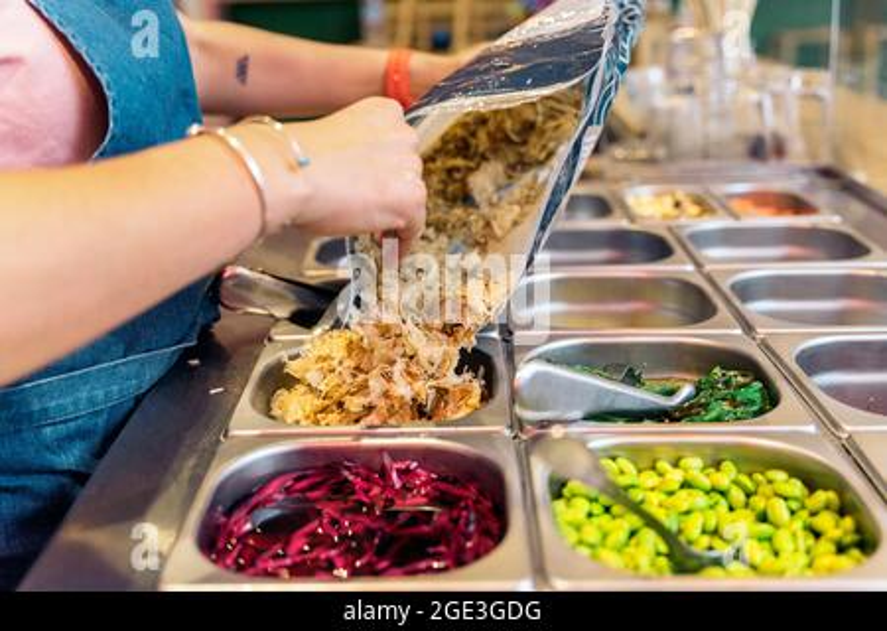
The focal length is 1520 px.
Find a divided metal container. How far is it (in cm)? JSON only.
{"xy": [304, 452], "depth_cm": 82.5}
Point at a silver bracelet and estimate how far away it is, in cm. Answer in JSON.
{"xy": [245, 162], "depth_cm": 71.8}
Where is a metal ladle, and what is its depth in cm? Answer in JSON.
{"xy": [596, 478], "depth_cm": 77.3}
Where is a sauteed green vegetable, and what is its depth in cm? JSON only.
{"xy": [708, 395], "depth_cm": 90.7}
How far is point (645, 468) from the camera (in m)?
0.83
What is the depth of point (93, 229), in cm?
67.2
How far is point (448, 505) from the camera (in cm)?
79.5
